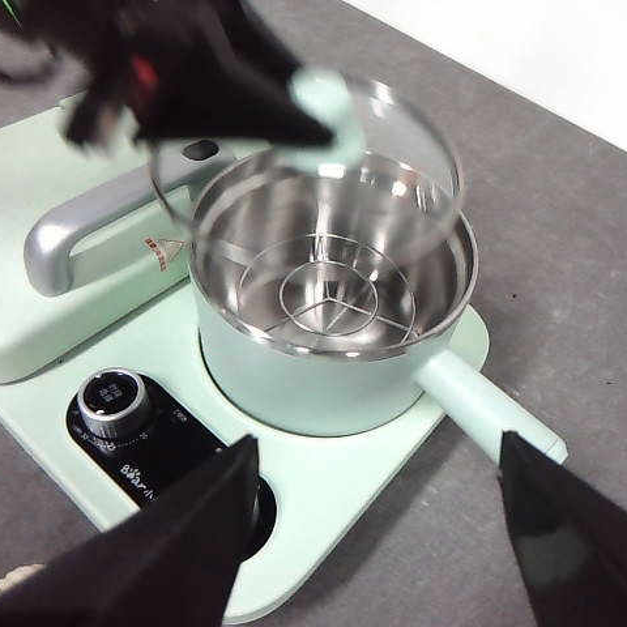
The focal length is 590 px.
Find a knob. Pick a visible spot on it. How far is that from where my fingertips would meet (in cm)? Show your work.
Where the fingertips would meet: at (383, 453), depth ≈ 12.3 cm
Knob: at (114, 405), depth ≈ 30.8 cm
Forward = object depth − fingertip depth = 30.8 − 12.3 = 18.5 cm
Right of the fingertips ≈ -13.9 cm
Down from the fingertips ≈ 1.9 cm
Distance = √(forward² + right² + down²) = √(18.5² + (-13.9)² + 1.9²) = 23.2 cm
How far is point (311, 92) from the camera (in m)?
0.274
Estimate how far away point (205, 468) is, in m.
0.104
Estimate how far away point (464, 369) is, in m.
0.306
